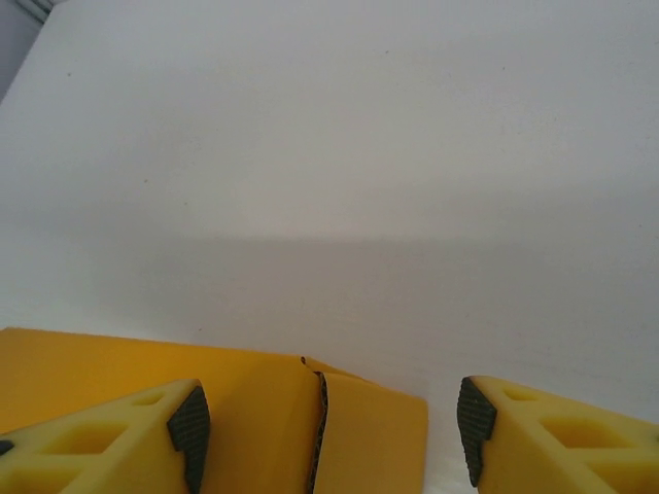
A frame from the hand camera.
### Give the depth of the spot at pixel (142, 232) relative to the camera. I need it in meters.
0.306 m

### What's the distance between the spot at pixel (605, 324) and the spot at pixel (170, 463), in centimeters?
16.2 cm

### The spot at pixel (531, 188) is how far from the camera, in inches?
7.5 in

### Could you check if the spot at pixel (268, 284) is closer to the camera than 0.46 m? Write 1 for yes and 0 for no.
1

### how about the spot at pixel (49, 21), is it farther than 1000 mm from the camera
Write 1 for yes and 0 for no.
0

